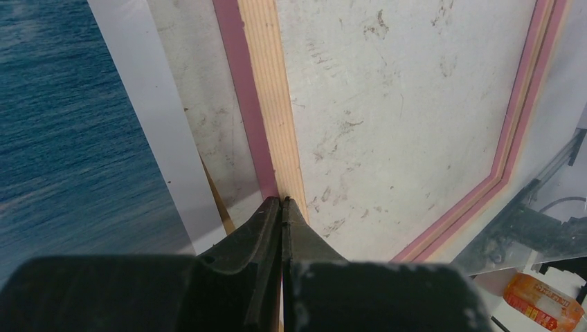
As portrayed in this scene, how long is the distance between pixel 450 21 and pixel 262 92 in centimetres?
16.7

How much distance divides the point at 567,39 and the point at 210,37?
459 mm

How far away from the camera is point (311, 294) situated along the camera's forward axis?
3.1cm

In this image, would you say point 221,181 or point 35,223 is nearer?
point 35,223

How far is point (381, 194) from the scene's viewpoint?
24.0 cm

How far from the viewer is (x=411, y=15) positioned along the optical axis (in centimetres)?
18.3

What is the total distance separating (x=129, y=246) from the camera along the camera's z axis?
12.5cm

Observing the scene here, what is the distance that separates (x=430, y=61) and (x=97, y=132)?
21.0cm

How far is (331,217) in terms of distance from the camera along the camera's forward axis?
211 millimetres

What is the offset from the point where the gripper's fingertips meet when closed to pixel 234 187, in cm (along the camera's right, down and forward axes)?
(-2.4, -0.8, 0.2)

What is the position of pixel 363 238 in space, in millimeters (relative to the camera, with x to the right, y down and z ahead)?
(60, 58, 251)

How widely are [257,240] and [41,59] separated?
0.08 metres

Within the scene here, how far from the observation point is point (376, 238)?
10.41 inches

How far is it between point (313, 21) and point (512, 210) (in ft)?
1.78

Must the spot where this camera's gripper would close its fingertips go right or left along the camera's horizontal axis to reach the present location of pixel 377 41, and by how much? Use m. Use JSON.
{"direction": "right", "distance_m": 0.055}

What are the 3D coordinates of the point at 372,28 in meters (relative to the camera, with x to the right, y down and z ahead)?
(0.045, -0.080, 0.167)

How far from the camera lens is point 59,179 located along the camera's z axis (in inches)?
3.96

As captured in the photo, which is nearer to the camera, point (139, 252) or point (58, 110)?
point (58, 110)

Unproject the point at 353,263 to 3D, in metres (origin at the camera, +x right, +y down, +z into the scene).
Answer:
(0.007, 0.010, 0.033)

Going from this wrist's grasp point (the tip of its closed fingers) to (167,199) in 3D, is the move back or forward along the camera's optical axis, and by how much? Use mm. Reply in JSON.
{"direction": "back", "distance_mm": 23}

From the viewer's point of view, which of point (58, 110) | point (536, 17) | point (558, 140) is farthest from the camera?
point (558, 140)

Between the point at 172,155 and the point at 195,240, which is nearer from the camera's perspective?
the point at 172,155

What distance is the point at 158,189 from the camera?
0.12 m

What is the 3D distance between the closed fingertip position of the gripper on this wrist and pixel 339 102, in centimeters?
6.9

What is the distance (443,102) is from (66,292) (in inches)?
10.61

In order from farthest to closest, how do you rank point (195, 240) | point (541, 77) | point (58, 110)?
point (541, 77) > point (195, 240) > point (58, 110)

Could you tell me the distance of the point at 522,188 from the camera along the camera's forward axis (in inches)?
20.24
